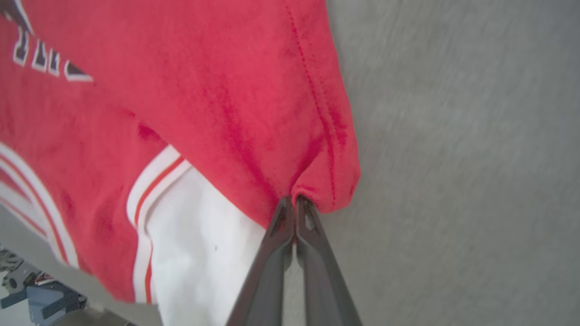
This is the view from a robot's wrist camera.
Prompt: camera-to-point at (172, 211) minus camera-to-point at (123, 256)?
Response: -2.3 centimeters.

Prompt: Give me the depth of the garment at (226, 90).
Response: 13.8 centimeters.

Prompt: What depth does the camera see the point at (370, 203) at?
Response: 14.5 centimeters.

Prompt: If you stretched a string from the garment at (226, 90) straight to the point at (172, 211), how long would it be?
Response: 8.8 centimeters.

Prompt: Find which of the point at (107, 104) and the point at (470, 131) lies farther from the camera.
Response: The point at (107, 104).

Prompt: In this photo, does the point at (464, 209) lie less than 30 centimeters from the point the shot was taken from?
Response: Yes.

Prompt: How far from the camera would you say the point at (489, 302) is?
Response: 14.2 centimeters.

